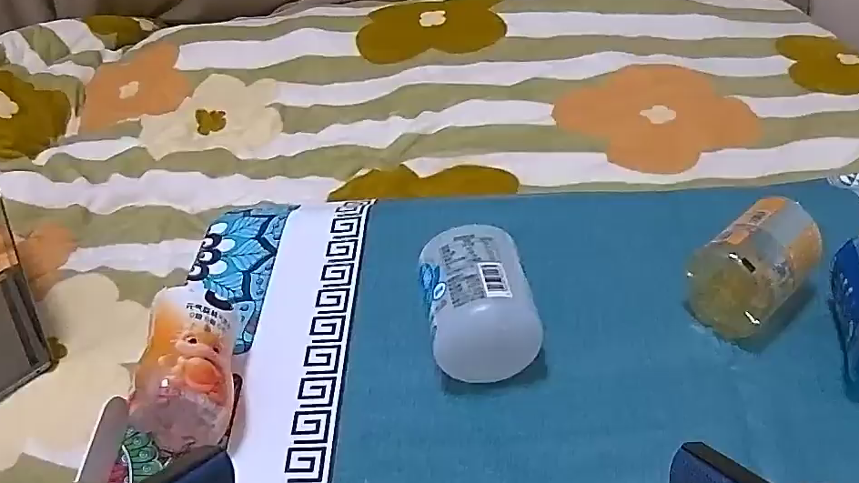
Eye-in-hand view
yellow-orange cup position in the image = (756, 271)
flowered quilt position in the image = (374, 94)
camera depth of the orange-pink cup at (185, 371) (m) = 0.334
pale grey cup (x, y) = (479, 303)
